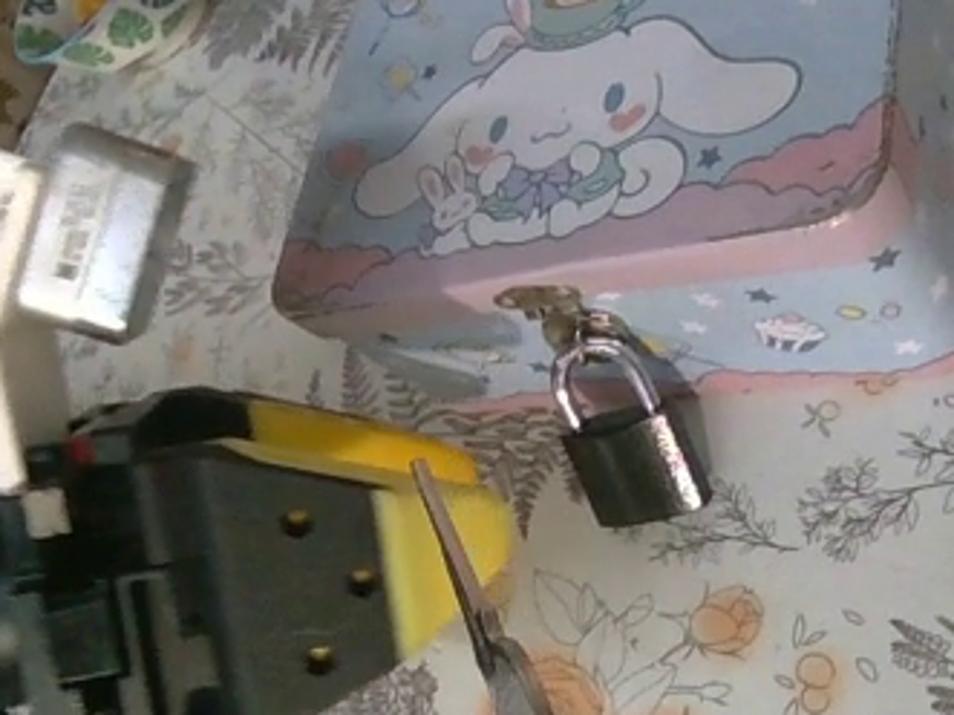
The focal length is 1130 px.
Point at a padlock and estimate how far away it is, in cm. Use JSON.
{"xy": [632, 456], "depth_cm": 28.0}
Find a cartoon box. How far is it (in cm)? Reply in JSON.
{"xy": [678, 87], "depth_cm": 25.1}
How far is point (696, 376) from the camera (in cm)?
30.1
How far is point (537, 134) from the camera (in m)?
0.274
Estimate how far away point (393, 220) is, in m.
0.294
